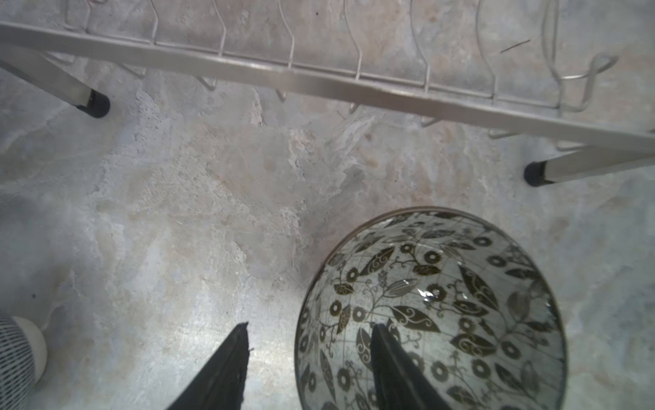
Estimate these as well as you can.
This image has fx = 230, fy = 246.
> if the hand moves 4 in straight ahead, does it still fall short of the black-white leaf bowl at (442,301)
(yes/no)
No
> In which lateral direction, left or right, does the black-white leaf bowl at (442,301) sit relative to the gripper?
To bring the tool in line with the black-white leaf bowl at (442,301), nudge it right.
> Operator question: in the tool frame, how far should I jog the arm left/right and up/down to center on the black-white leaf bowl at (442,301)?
To center the black-white leaf bowl at (442,301) on the tool axis, the gripper moves 3.4 in to the right and 1.2 in down.
